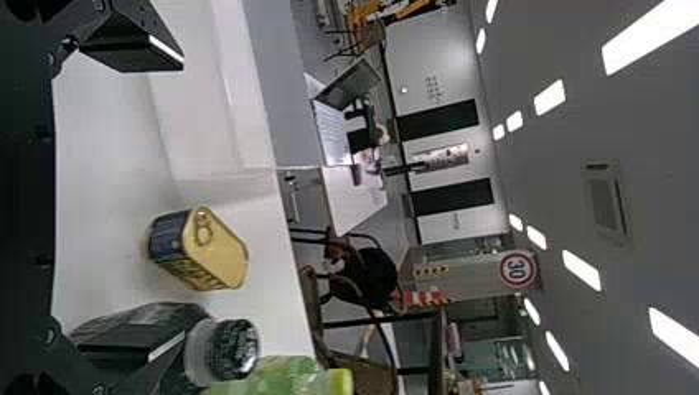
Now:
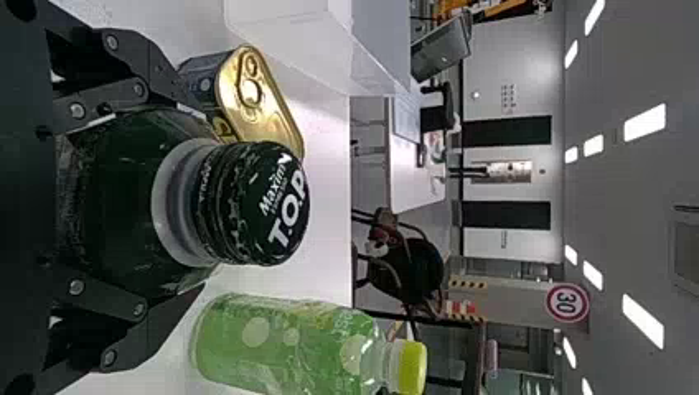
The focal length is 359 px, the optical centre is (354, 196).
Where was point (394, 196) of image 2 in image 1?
[337, 221]
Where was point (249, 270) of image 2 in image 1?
hidden
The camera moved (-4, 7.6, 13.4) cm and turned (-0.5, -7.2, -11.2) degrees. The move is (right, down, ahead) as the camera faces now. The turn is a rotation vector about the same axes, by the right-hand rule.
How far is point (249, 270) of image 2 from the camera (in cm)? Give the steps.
Match in image 1: hidden, so can't triangulate
Estimated depth ≈ 30.0 cm
